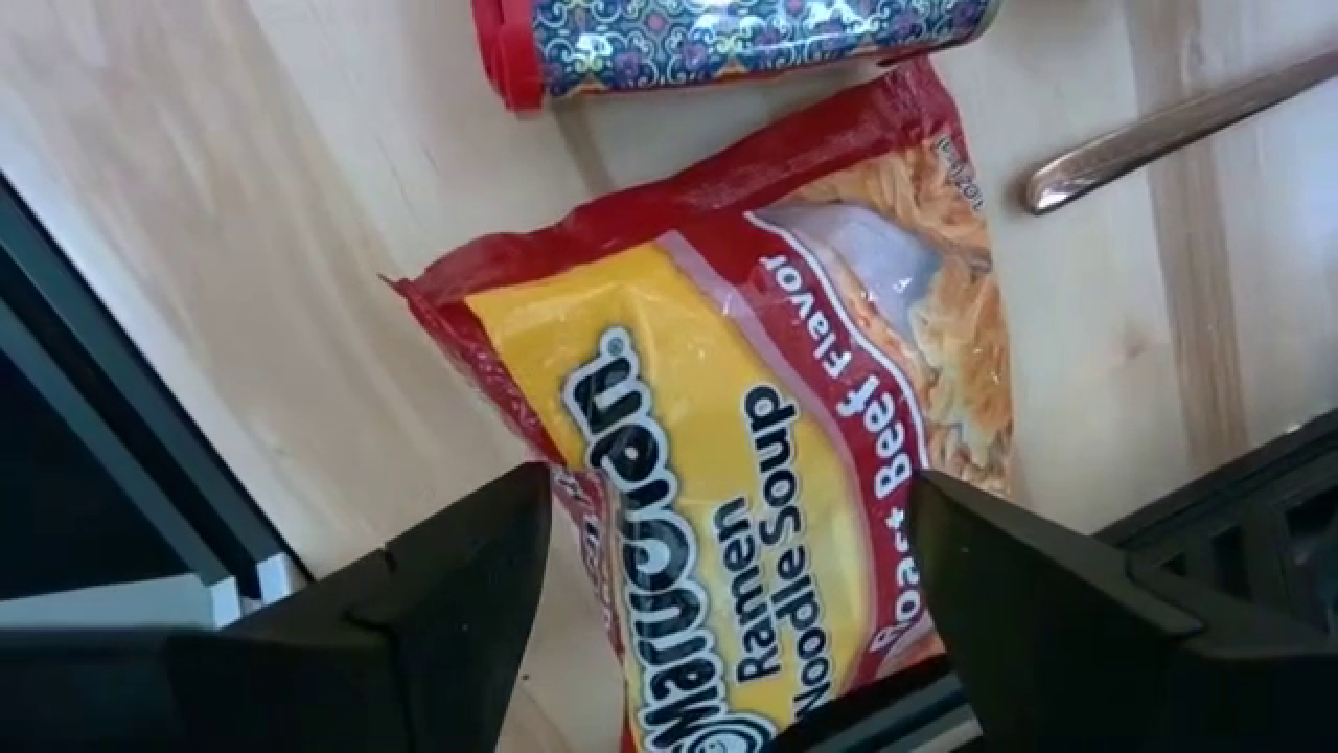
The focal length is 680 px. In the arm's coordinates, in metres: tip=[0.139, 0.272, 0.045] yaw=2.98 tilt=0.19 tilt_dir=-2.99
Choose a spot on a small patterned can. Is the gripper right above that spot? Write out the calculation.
Small patterned can: pixel (732, 40)
Going straight down, the gripper lands at: (735, 495)
Error right in the picture ≈ 0.002 m
Error up in the picture ≈ 0.068 m
Picture right, in the arm's axes = (cos(yaw), sin(yaw)) = (cos(2.98), sin(2.98)) = (-0.987, 0.161)
Picture up, in the arm's axes = (-sin(yaw), cos(yaw)) = (-0.161, -0.987)
Move = error right × picture right + error up × picture up = 0.002 × (-0.987, 0.161) + 0.068 × (-0.161, -0.987) = (-0.013, -0.067) m
Target = tip + move = (0.139, 0.272) + (-0.013, -0.067) = (0.126, 0.205) m
Length of the move = √((-0.013)² + (-0.067)²) = 0.068 m
Lined up (within 0.02 m)? 0.068 ≥ 0.02, so no
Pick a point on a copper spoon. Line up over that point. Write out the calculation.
Copper spoon: pixel (1171, 126)
Going straight down, the gripper lands at: (735, 495)
Error right in the picture ≈ 0.128 m
Error up in the picture ≈ 0.060 m
Picture right, in the arm's axes = (cos(yaw), sin(yaw)) = (cos(2.98), sin(2.98)) = (-0.987, 0.161)
Picture up, in the arm's axes = (-sin(yaw), cos(yaw)) = (-0.161, -0.987)
Move = error right × picture right + error up × picture up = 0.128 × (-0.987, 0.161) + 0.060 × (-0.161, -0.987) = (-0.136, -0.039) m
Target = tip + move = (0.139, 0.272) + (-0.136, -0.039) = (0.003, 0.233) m
Length of the move = √((-0.136)² + (-0.039)²) = 0.141 m
Lined up already (within 0.02 m)? 0.141 ≥ 0.02, so no
